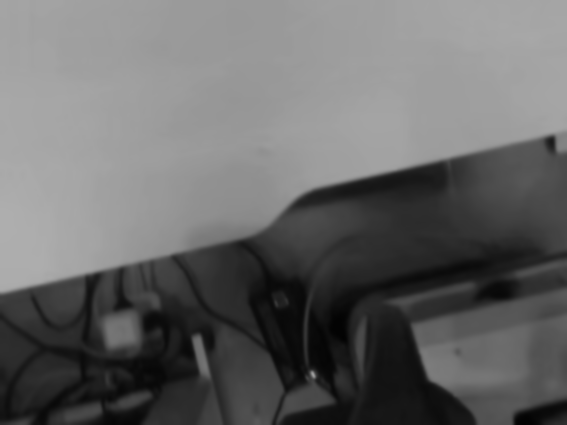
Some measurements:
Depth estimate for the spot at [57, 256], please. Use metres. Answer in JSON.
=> {"result_m": 0.427}
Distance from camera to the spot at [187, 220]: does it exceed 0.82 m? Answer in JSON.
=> {"result": false}
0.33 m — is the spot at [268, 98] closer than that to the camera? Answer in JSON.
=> {"result": false}
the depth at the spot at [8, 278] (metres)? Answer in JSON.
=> {"result_m": 0.426}
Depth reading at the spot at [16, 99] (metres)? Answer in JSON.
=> {"result_m": 0.420}
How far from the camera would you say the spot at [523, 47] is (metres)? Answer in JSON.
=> {"result_m": 0.429}
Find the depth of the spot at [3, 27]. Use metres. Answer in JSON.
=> {"result_m": 0.417}
